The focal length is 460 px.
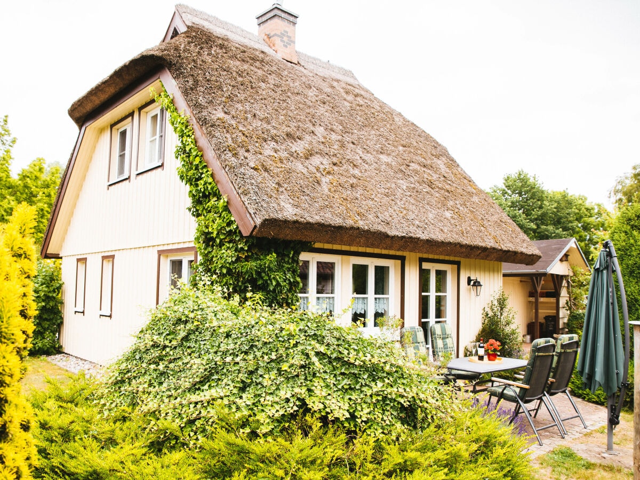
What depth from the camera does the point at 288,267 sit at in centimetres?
634

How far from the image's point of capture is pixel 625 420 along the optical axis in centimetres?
688

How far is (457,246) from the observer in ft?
27.1

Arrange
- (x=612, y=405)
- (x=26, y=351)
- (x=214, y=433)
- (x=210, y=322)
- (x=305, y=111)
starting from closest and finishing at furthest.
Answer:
(x=26, y=351) → (x=214, y=433) → (x=210, y=322) → (x=612, y=405) → (x=305, y=111)

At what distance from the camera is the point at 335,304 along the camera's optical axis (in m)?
7.60

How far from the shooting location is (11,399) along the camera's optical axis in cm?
216

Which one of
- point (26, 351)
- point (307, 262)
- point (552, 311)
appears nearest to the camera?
point (26, 351)

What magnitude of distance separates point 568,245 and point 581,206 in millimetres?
22071

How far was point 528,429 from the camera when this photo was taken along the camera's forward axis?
238 inches

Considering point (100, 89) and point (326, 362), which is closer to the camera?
point (326, 362)

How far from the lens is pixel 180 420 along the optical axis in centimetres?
350

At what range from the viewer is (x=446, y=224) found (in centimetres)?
846

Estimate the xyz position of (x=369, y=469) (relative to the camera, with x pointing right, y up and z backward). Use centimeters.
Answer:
(32, -149, -297)

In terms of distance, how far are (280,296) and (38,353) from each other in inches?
336

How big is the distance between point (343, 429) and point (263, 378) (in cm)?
70

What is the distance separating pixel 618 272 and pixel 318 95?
22.6ft

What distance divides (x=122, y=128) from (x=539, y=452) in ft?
31.2

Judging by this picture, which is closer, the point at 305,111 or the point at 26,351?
the point at 26,351

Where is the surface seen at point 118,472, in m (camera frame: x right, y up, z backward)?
(-1.28, -1.49, -2.92)

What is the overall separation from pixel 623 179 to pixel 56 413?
32.3 m

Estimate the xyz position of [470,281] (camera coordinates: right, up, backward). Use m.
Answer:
(3.35, -0.92, -10.20)

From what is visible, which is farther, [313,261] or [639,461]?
[313,261]

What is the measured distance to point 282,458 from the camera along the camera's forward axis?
9.47 feet
